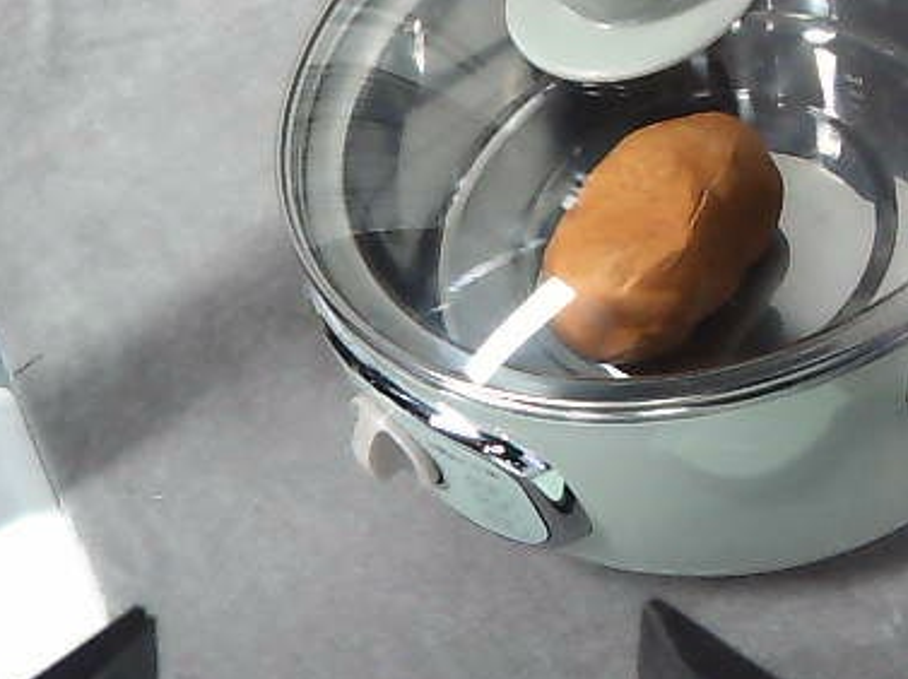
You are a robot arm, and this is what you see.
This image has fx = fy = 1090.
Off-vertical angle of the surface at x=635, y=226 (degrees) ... 83 degrees
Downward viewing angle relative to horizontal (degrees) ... 54 degrees
